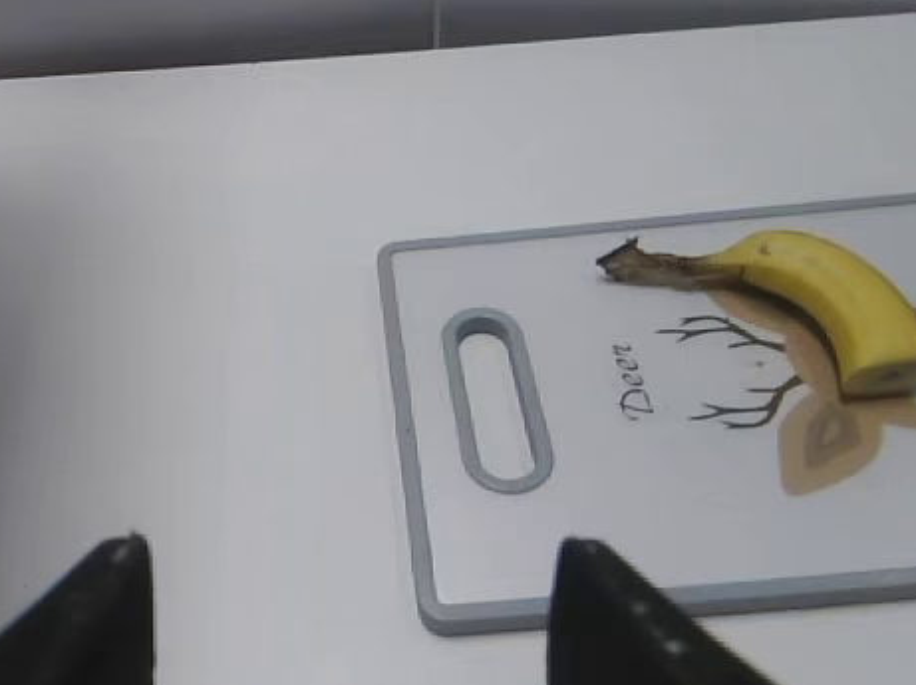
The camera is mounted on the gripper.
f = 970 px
> Which direction, right or left, would you tug the cutting board near [672, 425] to get it farther from the middle of the image?
right
> Does dragging the cutting board near [672, 425] leftward take it away from the middle of the image?
no
